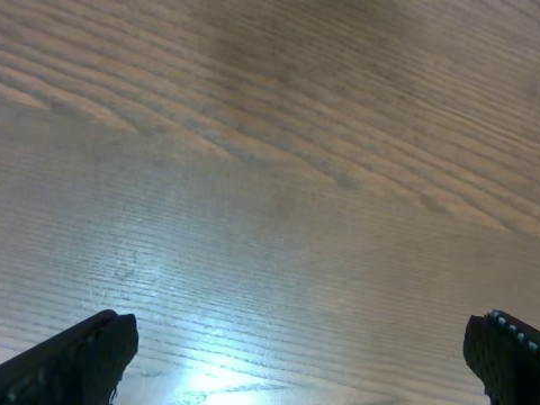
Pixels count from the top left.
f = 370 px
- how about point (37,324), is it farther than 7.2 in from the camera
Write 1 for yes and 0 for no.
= 1
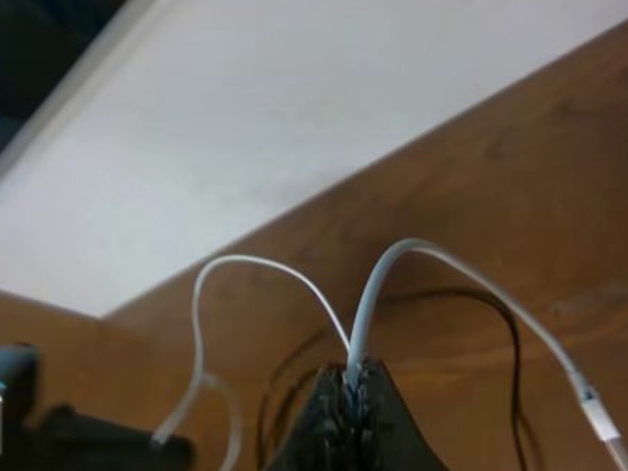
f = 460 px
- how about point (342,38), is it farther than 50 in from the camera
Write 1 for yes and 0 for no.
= 0
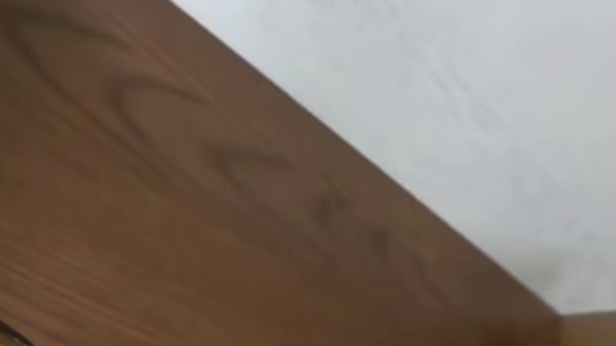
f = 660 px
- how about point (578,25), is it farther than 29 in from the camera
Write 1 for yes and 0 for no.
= 0
